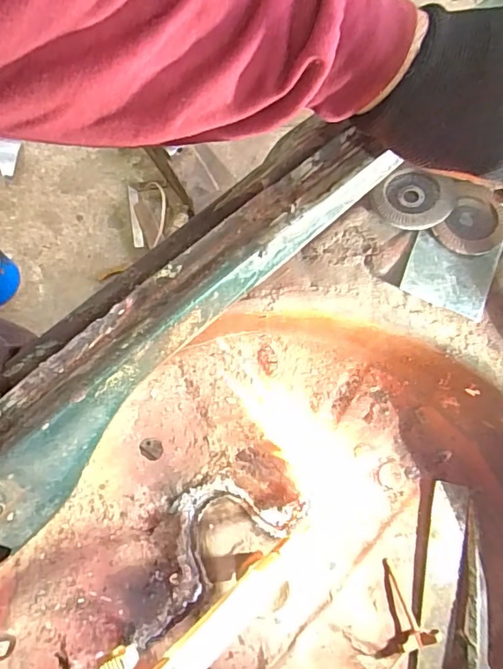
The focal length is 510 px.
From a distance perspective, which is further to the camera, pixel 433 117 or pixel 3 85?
pixel 433 117

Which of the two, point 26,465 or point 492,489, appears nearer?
point 26,465

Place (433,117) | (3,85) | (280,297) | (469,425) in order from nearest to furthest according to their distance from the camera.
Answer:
(3,85) → (433,117) → (280,297) → (469,425)

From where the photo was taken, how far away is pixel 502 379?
20.04 inches

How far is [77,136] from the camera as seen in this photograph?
24.8 cm

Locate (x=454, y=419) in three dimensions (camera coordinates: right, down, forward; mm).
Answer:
(242, 101, 606)

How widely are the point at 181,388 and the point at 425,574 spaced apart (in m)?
0.35

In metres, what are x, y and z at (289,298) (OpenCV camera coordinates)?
(0.040, -0.038, 0.528)

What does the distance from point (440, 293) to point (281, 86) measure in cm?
34.9

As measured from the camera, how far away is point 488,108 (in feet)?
0.78

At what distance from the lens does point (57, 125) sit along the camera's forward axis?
238mm

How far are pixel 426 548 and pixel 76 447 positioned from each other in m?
0.47

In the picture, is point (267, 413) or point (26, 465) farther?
point (267, 413)

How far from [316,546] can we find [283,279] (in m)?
0.30

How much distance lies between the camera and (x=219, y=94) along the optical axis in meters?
0.23

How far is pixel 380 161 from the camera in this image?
0.30m

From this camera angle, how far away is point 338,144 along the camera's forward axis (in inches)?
11.44

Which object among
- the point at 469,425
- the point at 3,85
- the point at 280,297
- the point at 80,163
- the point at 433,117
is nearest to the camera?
the point at 3,85

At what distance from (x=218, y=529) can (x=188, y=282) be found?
39.2cm

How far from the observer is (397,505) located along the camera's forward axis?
60.9 centimetres

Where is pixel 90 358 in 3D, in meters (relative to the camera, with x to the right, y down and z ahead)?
(-0.082, 0.012, 0.258)

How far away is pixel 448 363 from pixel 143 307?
384 millimetres

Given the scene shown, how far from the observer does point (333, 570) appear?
563 millimetres
